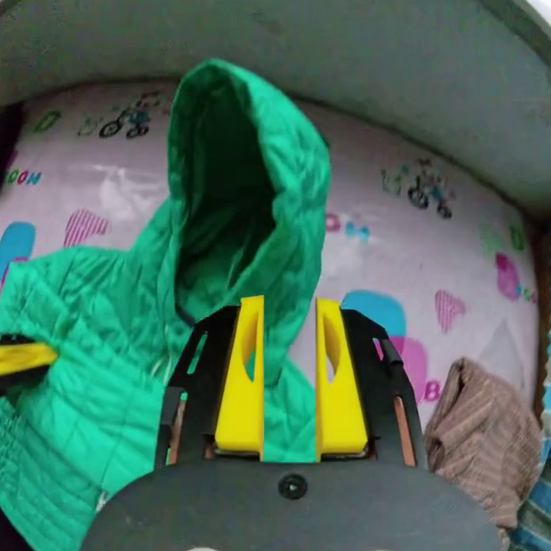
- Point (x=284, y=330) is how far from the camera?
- 24.9cm
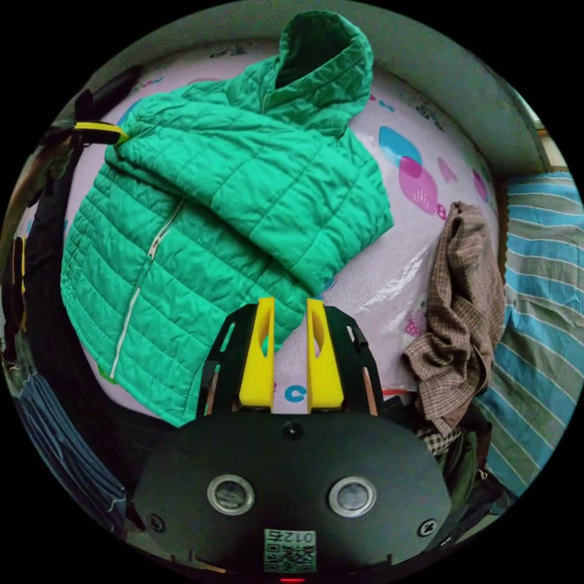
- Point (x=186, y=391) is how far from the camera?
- 19.2cm
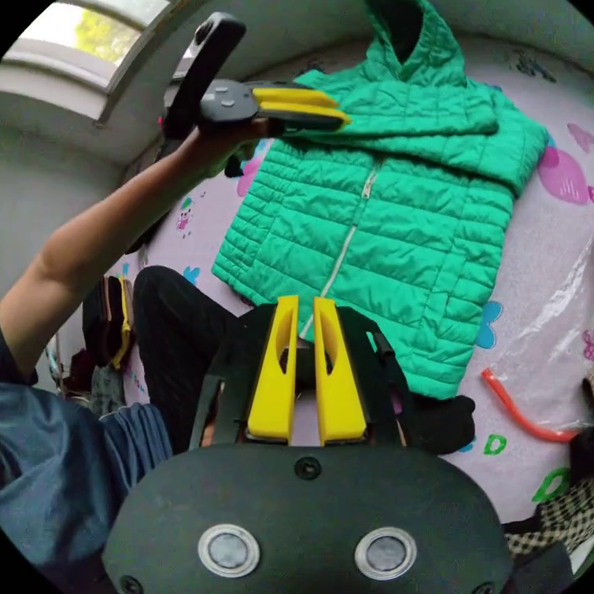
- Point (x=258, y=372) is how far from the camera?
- 7.5cm
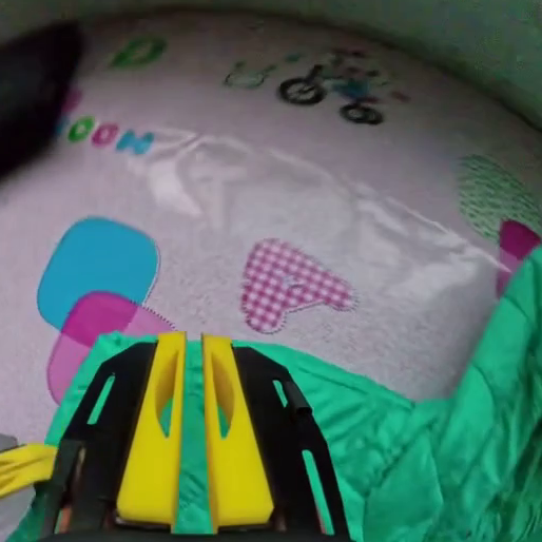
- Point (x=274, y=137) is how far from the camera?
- 25.3cm
